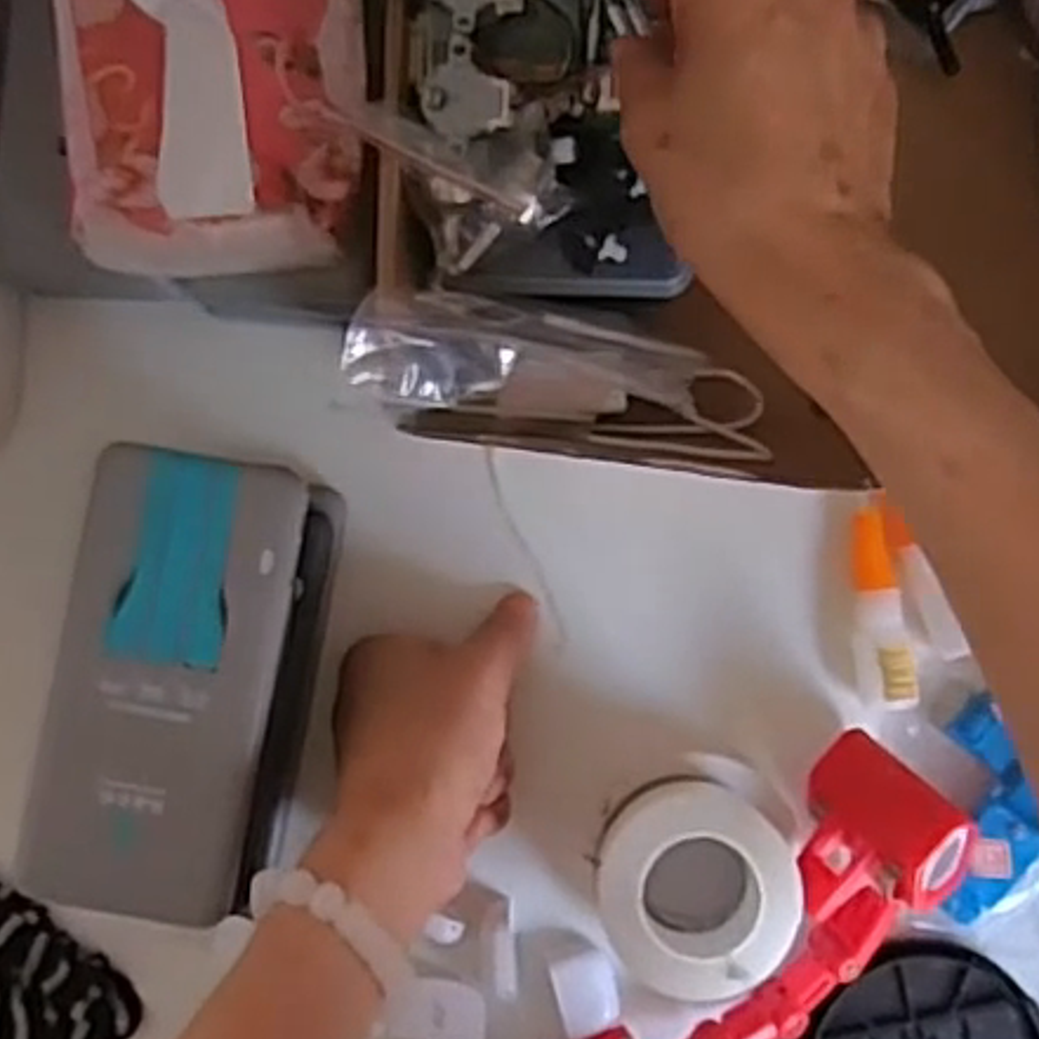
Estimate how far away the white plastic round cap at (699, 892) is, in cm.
45.0
